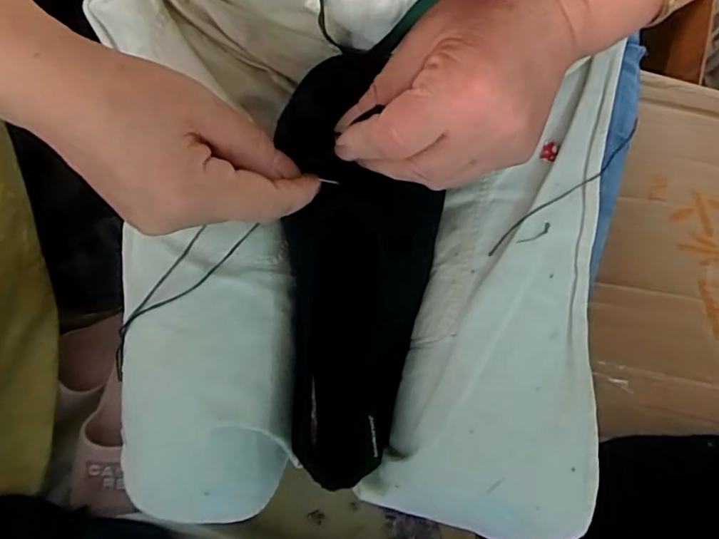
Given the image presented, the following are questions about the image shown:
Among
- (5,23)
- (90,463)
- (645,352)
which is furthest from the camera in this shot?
(90,463)

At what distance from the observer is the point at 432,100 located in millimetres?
227

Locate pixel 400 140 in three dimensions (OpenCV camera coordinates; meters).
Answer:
(0.017, -0.055, 0.233)

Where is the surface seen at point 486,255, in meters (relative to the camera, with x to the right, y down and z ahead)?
(0.076, -0.008, 0.326)

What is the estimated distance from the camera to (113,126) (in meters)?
0.229

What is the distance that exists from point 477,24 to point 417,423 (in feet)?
0.700

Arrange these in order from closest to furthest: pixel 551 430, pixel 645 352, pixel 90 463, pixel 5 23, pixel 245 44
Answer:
pixel 5 23, pixel 551 430, pixel 245 44, pixel 645 352, pixel 90 463

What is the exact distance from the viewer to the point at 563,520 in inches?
11.64

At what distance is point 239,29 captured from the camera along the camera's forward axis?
1.082 ft

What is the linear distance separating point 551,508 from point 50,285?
0.593 metres

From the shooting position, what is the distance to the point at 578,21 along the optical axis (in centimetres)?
24.4

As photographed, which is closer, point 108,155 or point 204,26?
point 108,155

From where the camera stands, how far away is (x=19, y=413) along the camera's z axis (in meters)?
0.649

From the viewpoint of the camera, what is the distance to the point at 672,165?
499mm

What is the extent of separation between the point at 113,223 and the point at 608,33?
58.4 centimetres

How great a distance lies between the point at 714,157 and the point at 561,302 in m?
0.298

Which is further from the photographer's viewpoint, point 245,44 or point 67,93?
point 245,44

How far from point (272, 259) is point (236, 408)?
90 millimetres

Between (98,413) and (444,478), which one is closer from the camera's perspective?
(444,478)

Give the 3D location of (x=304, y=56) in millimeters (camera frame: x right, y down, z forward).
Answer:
(-33, -126, 323)

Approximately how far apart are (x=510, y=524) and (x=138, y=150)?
269 mm

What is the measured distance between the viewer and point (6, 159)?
59.0cm

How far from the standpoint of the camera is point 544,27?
23.6 cm
